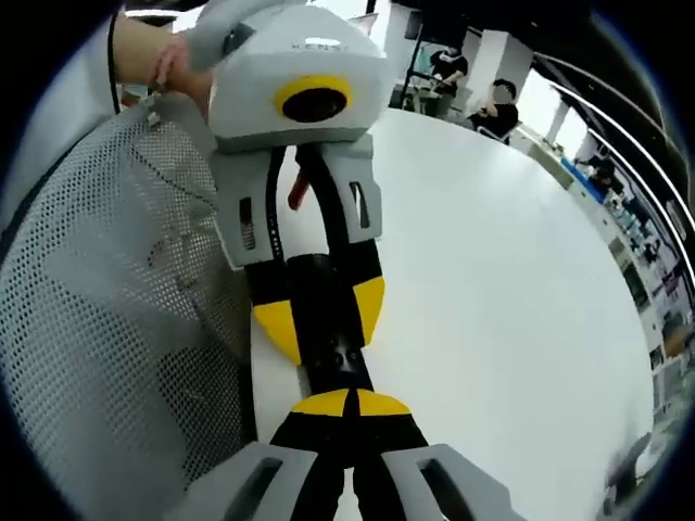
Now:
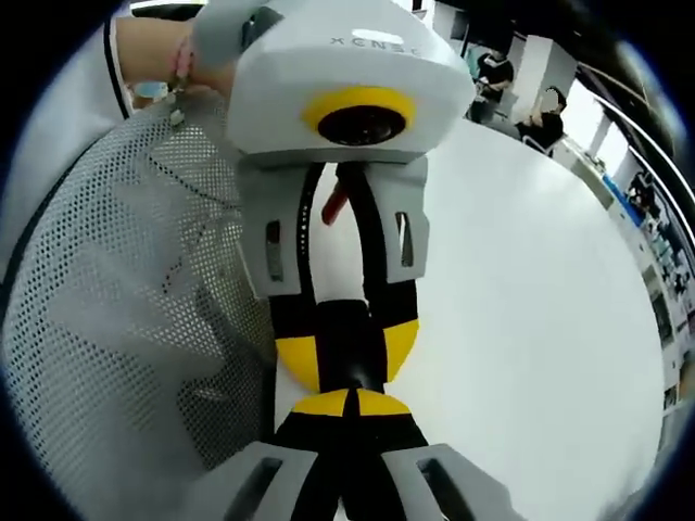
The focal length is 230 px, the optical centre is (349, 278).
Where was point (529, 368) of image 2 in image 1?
[496, 316]
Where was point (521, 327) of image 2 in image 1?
[481, 281]
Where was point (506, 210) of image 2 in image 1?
[458, 187]
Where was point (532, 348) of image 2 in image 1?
[496, 299]
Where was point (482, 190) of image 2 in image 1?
[434, 172]
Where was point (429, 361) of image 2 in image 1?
[395, 311]
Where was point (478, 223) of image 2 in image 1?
[430, 198]
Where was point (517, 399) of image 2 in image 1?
[489, 344]
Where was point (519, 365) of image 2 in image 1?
[485, 313]
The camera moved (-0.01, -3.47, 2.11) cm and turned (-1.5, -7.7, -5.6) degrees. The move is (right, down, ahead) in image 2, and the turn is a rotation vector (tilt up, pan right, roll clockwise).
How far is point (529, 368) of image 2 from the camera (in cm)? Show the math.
In image 1: (496, 316)
Lens distortion: too large to triangulate
Depth: about 15.0 cm
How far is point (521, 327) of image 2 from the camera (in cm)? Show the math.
In image 1: (481, 281)
Lens distortion: too large to triangulate
Depth: about 17.1 cm
